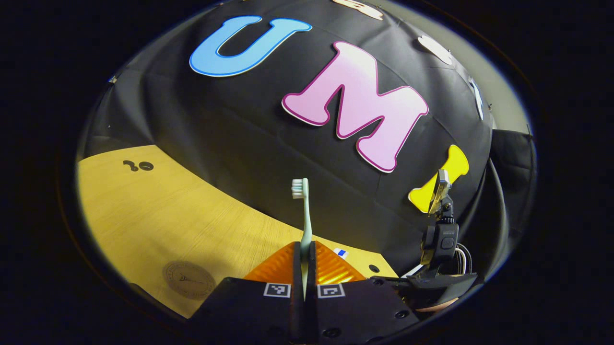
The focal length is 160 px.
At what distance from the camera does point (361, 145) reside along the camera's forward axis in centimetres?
35.7

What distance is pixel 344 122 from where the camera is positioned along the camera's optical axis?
33.4 cm

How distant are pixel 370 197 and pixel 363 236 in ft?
0.632

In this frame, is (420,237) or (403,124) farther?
(420,237)

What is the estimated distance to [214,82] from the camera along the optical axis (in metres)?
0.268

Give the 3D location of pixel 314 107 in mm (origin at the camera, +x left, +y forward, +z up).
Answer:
(-19, 318, 182)

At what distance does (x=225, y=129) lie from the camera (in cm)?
33.7

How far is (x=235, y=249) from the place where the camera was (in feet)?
0.909

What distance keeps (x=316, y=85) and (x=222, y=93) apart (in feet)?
0.763

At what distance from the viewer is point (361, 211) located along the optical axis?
0.439m

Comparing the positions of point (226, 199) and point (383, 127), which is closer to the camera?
point (383, 127)

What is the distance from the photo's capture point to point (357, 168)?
1.254 ft

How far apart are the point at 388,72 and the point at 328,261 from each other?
0.493 meters

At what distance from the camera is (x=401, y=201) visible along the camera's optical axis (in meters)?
0.432

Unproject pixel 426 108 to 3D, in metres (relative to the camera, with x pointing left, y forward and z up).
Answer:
(-0.378, 0.324, 0.247)

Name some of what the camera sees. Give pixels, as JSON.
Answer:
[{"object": "pale green toothbrush", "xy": [306, 215]}, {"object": "round brown coaster", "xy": [189, 280]}, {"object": "wooden desktop", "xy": [158, 215]}]

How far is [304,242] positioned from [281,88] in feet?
1.142

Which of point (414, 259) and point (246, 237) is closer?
point (246, 237)
